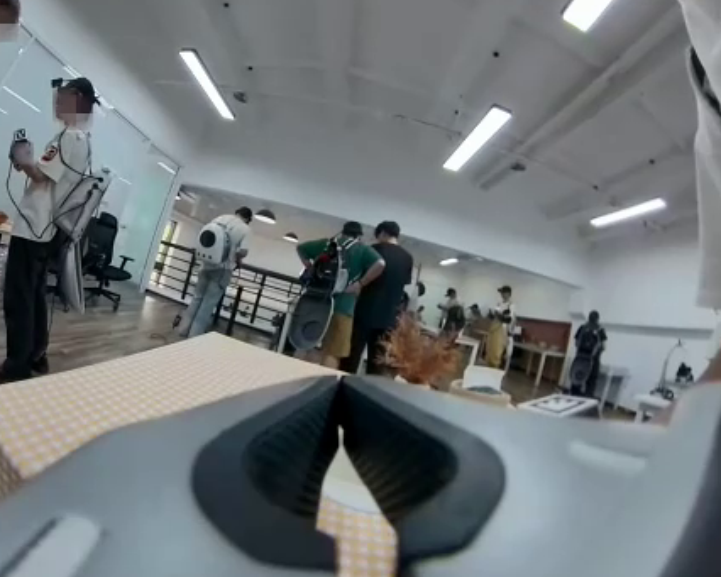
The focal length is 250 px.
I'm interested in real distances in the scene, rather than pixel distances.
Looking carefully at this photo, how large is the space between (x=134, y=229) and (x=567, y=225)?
7855 mm

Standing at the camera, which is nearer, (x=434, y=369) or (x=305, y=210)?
(x=434, y=369)

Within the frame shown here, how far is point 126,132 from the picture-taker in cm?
211.9

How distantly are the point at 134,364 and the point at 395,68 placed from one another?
3542mm

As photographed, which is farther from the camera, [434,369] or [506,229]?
[506,229]

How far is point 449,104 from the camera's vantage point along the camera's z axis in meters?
2.767

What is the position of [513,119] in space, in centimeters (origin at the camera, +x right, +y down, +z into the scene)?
(208.8, -213.1, 268.6)

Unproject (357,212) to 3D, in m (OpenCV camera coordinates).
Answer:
(-0.028, -1.233, 4.015)

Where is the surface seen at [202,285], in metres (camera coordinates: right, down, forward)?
(-1.700, 0.004, 2.459)

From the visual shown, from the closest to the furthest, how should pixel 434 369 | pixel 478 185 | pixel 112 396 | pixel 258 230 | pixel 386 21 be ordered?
pixel 112 396 → pixel 434 369 → pixel 386 21 → pixel 478 185 → pixel 258 230

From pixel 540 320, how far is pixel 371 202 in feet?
16.133

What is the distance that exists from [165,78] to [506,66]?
4.458 metres

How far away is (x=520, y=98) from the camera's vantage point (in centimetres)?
232.4

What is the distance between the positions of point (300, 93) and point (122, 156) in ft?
8.973

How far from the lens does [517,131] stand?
2.863 m

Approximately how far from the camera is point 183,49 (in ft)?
4.798

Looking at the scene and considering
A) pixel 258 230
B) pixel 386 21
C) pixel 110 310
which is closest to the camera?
pixel 386 21

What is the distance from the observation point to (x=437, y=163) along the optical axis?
13.498ft

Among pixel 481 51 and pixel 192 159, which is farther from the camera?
pixel 192 159

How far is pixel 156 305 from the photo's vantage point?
3.169 meters

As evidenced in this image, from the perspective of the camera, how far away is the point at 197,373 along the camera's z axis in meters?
0.544

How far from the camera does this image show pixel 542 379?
203.29 inches

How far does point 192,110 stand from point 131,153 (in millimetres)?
1372
